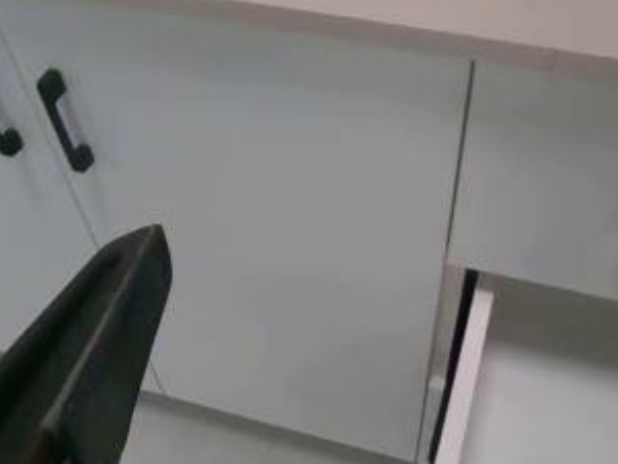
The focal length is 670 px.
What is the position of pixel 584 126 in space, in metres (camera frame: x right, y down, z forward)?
(0.198, -0.077, 0.476)

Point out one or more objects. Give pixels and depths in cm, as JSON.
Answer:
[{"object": "pulled-out drawer", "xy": [600, 452], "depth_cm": 67.3}]

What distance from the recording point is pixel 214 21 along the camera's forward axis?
0.514 m

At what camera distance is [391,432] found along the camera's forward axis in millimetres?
917

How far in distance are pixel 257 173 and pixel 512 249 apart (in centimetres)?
24.0

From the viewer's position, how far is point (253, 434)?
3.645 ft

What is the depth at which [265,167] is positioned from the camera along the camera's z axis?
2.008 ft

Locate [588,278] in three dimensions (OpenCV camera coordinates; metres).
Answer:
(0.250, 0.041, 0.583)

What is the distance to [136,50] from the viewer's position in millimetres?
560

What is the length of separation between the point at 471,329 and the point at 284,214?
0.688ft

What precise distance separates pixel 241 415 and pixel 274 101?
611 mm

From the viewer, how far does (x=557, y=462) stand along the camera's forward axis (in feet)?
2.195

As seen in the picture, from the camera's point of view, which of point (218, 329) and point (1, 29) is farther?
point (218, 329)

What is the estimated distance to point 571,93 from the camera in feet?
1.509

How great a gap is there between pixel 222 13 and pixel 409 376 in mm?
484

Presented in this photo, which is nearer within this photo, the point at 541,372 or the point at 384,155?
the point at 384,155

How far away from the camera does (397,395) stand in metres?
0.837

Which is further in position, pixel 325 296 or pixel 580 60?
pixel 325 296
